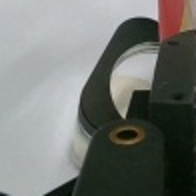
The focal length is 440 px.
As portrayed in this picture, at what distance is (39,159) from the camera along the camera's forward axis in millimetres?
291

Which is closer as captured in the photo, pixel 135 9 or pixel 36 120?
pixel 36 120

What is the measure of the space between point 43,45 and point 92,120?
0.120m

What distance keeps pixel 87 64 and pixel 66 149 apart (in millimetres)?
63

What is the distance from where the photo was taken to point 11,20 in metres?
0.325

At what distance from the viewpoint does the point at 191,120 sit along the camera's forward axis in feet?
0.258

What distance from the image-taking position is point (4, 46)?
31.7 centimetres

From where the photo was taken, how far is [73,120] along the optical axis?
0.303 metres

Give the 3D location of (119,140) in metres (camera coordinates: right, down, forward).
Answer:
(0.004, 0.007, 0.076)

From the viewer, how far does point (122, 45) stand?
235mm

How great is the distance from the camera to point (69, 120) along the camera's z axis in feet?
0.994

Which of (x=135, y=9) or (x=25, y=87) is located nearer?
(x=25, y=87)

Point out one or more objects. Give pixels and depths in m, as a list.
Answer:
- container (117, 92): 0.234 m

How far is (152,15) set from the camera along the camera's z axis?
34.3cm

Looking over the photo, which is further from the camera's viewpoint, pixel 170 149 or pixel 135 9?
pixel 135 9

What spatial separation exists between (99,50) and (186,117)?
0.821ft

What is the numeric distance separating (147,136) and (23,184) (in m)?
0.220

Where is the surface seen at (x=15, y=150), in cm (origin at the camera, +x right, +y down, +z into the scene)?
(-4.9, 3.2, 29.2)
